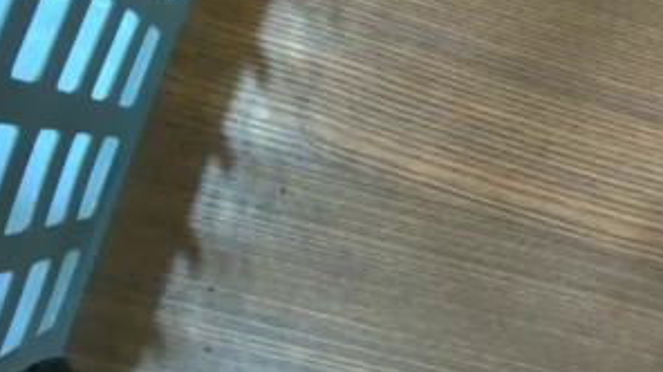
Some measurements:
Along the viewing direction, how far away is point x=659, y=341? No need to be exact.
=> 26 cm
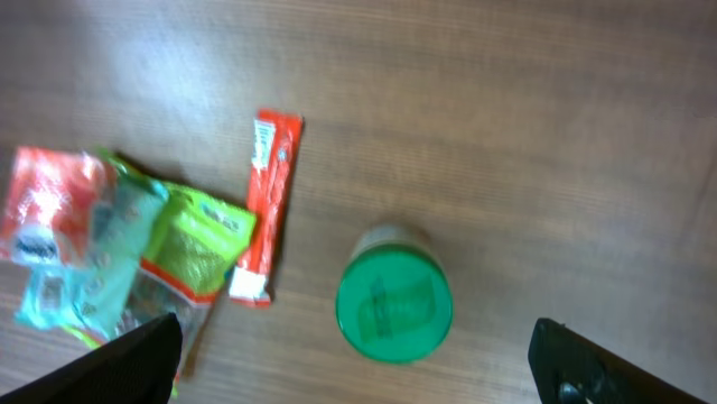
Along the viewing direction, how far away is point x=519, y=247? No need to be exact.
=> 27 cm
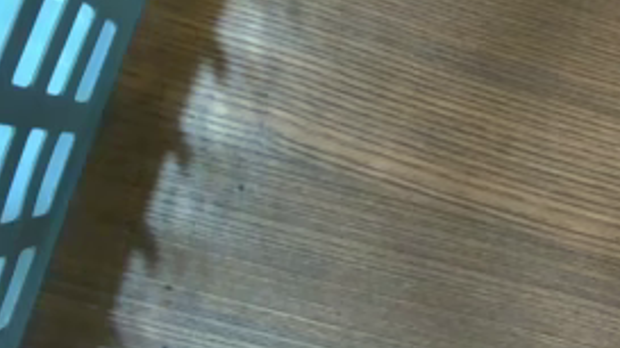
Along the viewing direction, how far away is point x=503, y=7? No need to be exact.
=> 27 cm
